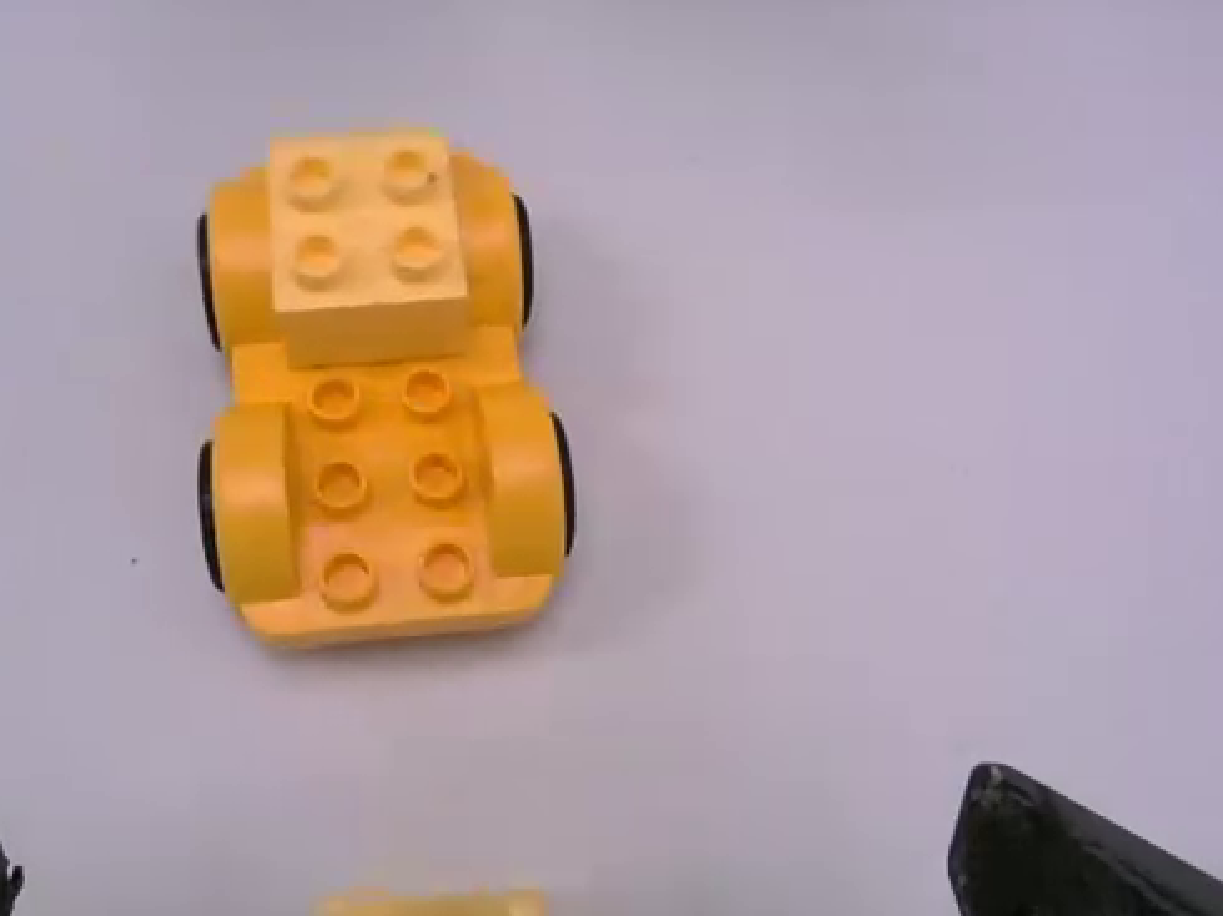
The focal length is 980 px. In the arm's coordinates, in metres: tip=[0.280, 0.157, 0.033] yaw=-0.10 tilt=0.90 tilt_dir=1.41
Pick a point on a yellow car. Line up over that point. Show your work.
Yellow car: at (390, 428)
Spot straight below the gripper: (446, 873)
Gap right in the picture ≈ -0.011 m
Gap up in the picture ≈ 0.070 m
Picture right, in the arm's axes = (cos(yaw), sin(yaw)) = (cos(-0.10), sin(-0.10)) = (0.995, -0.100)
Picture up, in the arm's axes = (-sin(yaw), cos(yaw)) = (0.100, 0.995)
Move = gap right * picture right + gap up * picture up = -0.011 * (0.995, -0.100) + 0.070 * (0.100, 0.995) = (-0.004, 0.071) m
Target = tip + move = (0.280, 0.157) + (-0.004, 0.071) = (0.276, 0.228) m
Length of the move = sqrt((-0.004)^2 + 0.071^2) = 0.071 m
Lined up before the move (within 0.02 m)? 0.071 >= 0.02, so no
